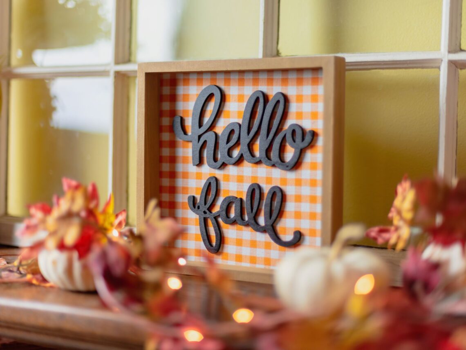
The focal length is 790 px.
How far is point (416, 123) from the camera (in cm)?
76.4
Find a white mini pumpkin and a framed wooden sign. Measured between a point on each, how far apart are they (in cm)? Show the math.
White mini pumpkin: at (325, 277), depth ≈ 57.6 cm
Framed wooden sign: at (243, 155), depth ≈ 73.7 cm
Difference across the image ≈ 10.9 cm
Depth difference = 73.7 - 57.6 = 16.1 cm
Total distance = √(difference across the image² + depth difference²) = √(10.9² + 16.1²) = 19.4 cm
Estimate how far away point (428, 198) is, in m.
0.601
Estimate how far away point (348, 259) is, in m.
0.595
